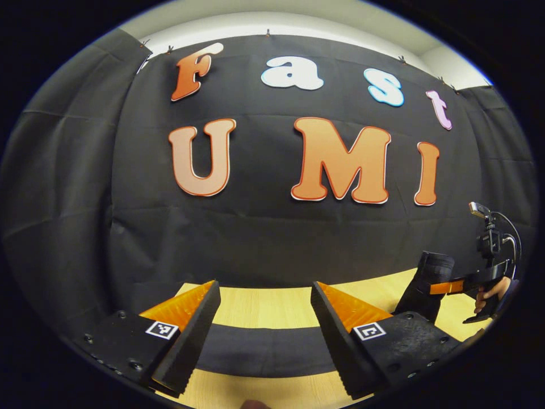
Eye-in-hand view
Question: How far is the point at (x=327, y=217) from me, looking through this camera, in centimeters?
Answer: roughly 59.7 centimeters

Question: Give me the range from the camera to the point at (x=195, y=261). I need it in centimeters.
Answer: roughly 59.3 centimeters

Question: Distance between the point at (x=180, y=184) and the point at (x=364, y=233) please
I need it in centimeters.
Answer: roughly 69.2 centimeters

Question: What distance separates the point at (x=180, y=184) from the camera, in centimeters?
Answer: roughly 54.0 centimeters

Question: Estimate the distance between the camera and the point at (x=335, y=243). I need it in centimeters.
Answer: roughly 62.0 centimeters

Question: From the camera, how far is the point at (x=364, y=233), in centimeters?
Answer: roughly 62.7 centimeters

